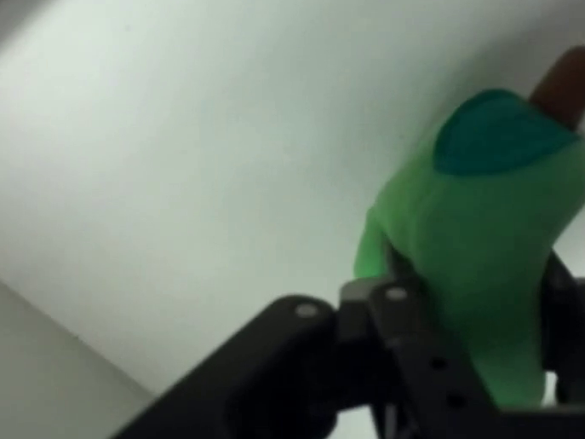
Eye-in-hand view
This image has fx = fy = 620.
[request] Work out how far the green pear @ (502, 222) is from the camera's viewpoint. Measure in centimetres. Reply in plain English.
[reply] Estimated at 13.8 centimetres.
[request] Report the depth value at the spot at pixel (253, 251). Measure in centimetres. Reply in plain English.
[reply] It's roughly 23.5 centimetres from the lens.
[request] What's the distance from my viewpoint to the spot at pixel (147, 203) in centimetres? Reply in plain English.
[reply] Maybe 22.6 centimetres.
[request] Work out how far the spot at pixel (270, 173) is from the camera's viewpoint. Measure in centimetres. Reply in plain English.
[reply] Close to 21.6 centimetres.
[request] closest to cam between the spot at pixel (99, 398) and the spot at pixel (433, 75)? Reply in plain English.
[reply] The spot at pixel (433, 75).
[request] Estimate how far the green pear @ (502, 222) lies from the spot at pixel (270, 173) in the physical scene. Measure in centimetres. Reply in plain English.
[reply] Roughly 9.7 centimetres in a straight line.
